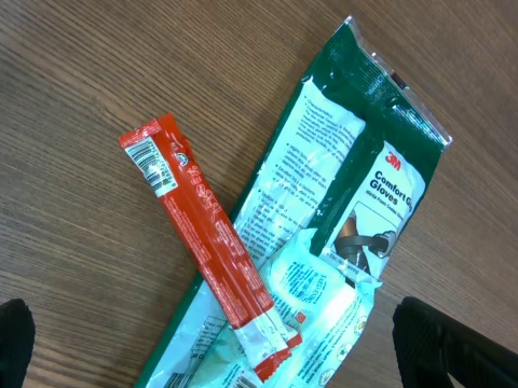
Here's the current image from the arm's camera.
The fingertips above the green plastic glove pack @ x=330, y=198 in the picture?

no

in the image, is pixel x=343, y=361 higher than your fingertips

no

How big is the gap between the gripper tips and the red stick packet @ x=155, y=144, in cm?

11.9

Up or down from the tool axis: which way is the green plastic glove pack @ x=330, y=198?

down

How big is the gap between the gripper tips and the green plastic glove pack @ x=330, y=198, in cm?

15.8

